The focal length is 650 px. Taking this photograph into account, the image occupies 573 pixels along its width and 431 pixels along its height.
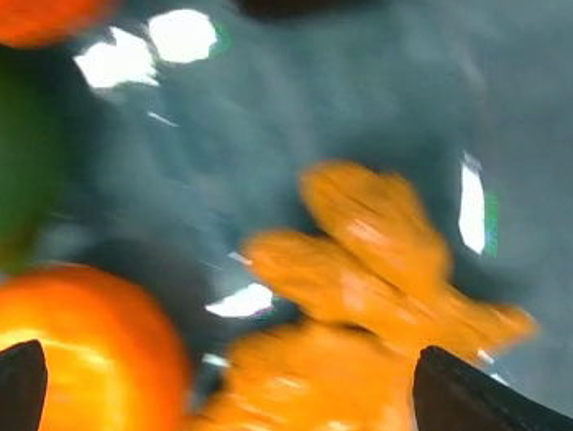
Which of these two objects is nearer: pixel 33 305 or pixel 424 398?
pixel 424 398

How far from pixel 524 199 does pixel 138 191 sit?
0.137m

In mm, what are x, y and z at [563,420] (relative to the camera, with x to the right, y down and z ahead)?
(43, 32, 99)

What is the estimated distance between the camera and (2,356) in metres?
0.128

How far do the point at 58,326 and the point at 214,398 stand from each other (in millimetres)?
75

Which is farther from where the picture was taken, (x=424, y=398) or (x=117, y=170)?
(x=117, y=170)

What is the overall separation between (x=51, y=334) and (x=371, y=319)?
4.11 inches

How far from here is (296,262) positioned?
213 millimetres

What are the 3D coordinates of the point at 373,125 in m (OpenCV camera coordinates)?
(0.029, -0.030, 0.226)

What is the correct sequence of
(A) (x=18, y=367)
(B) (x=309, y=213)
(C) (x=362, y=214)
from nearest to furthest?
(A) (x=18, y=367)
(C) (x=362, y=214)
(B) (x=309, y=213)

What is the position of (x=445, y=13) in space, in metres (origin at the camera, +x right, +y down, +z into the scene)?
(0.050, -0.064, 0.216)

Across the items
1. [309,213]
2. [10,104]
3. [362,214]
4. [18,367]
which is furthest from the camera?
[309,213]

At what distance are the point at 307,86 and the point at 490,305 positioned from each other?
0.097 metres

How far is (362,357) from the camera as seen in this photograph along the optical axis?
0.222m

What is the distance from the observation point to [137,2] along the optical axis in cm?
22.1

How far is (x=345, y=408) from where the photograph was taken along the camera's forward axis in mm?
226

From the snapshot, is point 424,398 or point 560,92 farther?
point 560,92

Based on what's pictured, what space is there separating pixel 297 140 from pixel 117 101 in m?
0.065

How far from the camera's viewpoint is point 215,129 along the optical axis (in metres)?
0.230

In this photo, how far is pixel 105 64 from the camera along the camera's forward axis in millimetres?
227

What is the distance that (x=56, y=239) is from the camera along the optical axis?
0.244m

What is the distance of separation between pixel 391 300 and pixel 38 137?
12.3 centimetres

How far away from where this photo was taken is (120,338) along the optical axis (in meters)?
0.196
